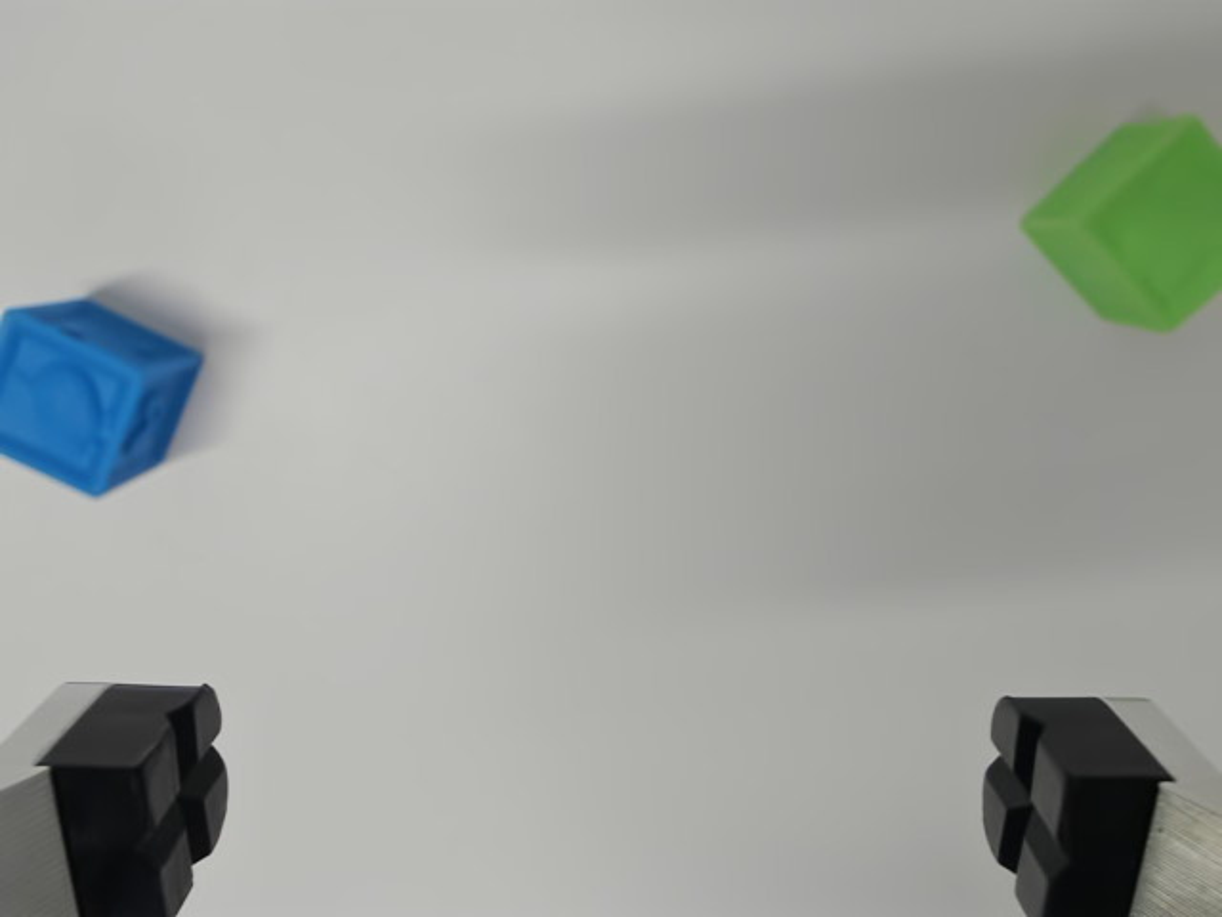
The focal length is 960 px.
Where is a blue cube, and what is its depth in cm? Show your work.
Pixel: (92, 398)
Opposite edges: (43, 472), (117, 312)
Apparent size = √((117 - 43)² + (472 - 312)²) = 176 px
Actual size ≈ 7.2 cm
Depth = focal length × actual size / apparent size = 960 × 7.2 / 176 = 39.3 cm
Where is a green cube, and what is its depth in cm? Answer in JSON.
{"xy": [1133, 222], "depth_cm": 34.0}
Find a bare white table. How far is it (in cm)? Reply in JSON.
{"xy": [611, 497], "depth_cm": 41.8}
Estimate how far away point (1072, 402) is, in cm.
40.5
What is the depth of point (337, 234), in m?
0.393
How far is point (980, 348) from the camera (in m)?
0.400
